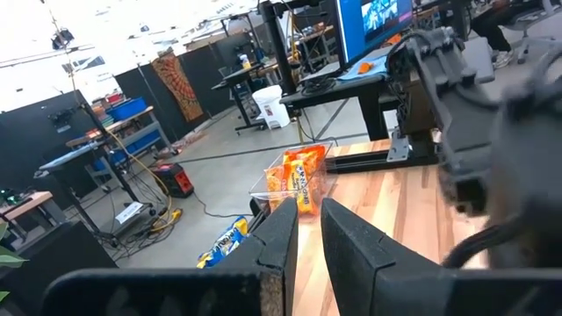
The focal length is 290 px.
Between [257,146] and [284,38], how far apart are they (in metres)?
3.04

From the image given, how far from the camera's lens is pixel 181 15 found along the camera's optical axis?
571.4 centimetres

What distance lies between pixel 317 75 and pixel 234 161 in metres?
2.84

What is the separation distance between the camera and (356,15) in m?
0.95

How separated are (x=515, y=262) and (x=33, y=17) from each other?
601.0cm

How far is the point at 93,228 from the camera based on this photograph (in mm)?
3025

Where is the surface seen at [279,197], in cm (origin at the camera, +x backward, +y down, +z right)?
(-64.6, 8.4, -0.9)

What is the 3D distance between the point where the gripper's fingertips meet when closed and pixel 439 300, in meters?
0.07

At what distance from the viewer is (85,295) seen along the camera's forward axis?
0.04 m

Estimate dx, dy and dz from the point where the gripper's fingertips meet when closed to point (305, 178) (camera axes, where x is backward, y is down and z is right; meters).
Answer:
(-0.577, 0.024, 0.042)

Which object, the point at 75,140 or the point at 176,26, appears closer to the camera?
the point at 75,140

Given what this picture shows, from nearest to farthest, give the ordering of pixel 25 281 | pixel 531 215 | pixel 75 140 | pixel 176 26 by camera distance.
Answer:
pixel 531 215 < pixel 25 281 < pixel 75 140 < pixel 176 26

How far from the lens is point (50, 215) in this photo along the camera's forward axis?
7.974 ft

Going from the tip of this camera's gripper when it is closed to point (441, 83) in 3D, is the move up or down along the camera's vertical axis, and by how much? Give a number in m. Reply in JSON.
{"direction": "up", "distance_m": 0.102}

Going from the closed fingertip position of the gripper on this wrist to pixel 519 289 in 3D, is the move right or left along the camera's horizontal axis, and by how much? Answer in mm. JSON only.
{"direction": "right", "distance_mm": 19}

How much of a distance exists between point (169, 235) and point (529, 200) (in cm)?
300.5

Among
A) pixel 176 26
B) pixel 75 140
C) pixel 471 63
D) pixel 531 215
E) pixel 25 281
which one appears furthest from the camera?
pixel 176 26

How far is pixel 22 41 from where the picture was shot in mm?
4092

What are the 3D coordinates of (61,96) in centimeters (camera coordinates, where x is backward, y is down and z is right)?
(-286.3, -65.8, -225.7)

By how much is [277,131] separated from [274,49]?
327.1 centimetres

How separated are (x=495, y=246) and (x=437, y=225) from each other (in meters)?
0.41

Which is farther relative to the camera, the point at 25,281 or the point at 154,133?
the point at 154,133

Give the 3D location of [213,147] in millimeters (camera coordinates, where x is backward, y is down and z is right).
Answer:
(-5071, -245, -1243)

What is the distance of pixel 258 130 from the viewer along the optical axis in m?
4.93

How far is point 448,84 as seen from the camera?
11.96 inches

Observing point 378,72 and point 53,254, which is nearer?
point 378,72

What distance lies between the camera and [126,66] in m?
5.30
